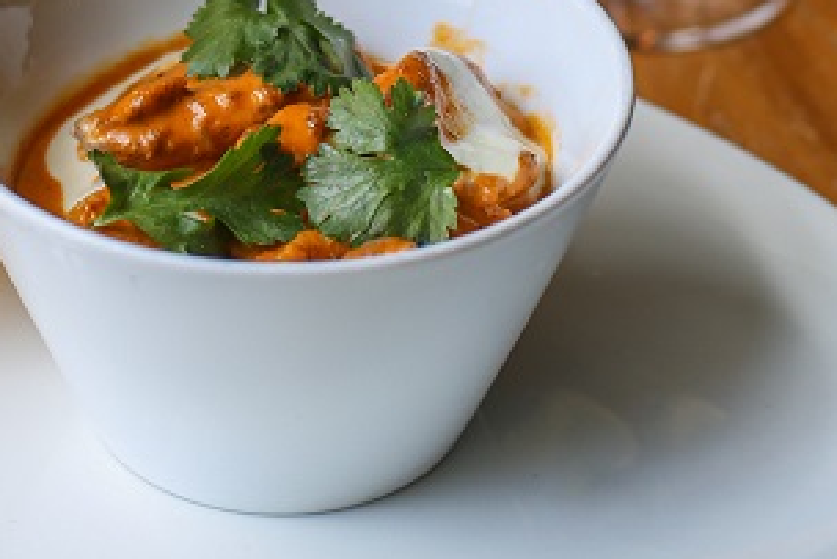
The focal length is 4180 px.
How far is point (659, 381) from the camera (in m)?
0.731
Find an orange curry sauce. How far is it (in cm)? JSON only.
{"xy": [213, 130], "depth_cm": 72.5}
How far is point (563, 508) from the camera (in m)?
0.702
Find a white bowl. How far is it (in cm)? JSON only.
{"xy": [276, 326], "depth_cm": 67.9}
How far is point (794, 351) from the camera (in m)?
0.734
